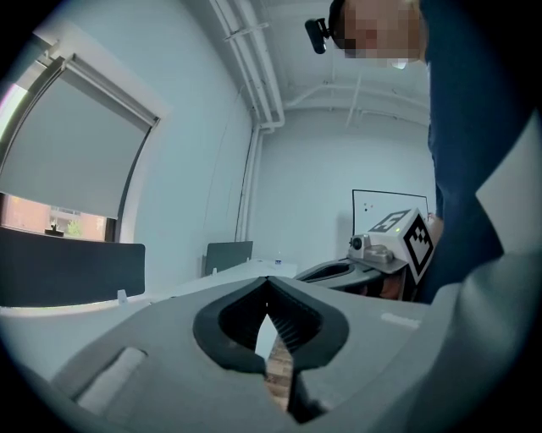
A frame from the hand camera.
What's the camera depth reading for the spot at (x=345, y=252) (feet)? Answer in JSON. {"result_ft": 4.9}
how far away is the spot at (x=270, y=265) from the camera in this shot
Report lengths in feet. Answer in JSON. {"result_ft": 4.5}
I need the actual distance from the spot at (x=249, y=262) to the spot at (x=242, y=204), not the on-screen one. Report lengths in feet. Answer in JSON. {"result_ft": 2.3}
please estimate depth for the spot at (x=315, y=222)
Report lengths in feet. Answer in JSON. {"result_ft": 5.3}
What's the range from the camera to the spot at (x=249, y=262) (feet)? Answer in JSON. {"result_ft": 4.7}
At what distance from the camera does the spot at (x=242, y=204) appear (feet)? Answer in JSON. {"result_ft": 4.9}
